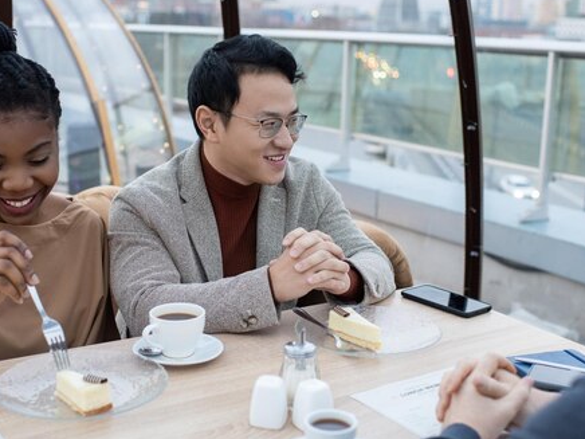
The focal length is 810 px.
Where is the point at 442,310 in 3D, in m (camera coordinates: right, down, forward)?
(0.38, 0.23, 2.05)

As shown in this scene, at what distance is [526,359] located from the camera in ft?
5.51

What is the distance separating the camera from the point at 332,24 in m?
5.83

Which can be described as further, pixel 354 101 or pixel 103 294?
pixel 354 101

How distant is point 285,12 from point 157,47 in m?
1.19

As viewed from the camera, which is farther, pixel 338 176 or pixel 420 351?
pixel 338 176

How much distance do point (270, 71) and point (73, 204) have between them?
0.65 m

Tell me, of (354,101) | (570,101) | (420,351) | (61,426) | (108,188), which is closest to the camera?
(61,426)

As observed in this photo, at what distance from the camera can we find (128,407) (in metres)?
1.41

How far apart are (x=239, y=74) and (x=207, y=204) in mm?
372

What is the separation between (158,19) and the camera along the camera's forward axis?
6209 mm

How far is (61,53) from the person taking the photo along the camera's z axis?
20.0 ft

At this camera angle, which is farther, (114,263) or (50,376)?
(114,263)

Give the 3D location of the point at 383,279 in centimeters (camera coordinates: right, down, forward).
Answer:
(23, 16, 211)

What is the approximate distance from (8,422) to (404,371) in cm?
76

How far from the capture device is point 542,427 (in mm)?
866

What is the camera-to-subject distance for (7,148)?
175cm

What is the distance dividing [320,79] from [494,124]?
58.1 inches

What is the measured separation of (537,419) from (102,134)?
18.7 feet

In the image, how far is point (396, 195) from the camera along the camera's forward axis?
5527 mm

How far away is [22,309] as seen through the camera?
1.83 meters

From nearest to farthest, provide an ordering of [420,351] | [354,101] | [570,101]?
[420,351] < [570,101] < [354,101]

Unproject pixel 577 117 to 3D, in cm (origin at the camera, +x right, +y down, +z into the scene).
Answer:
(160, -57, 458)
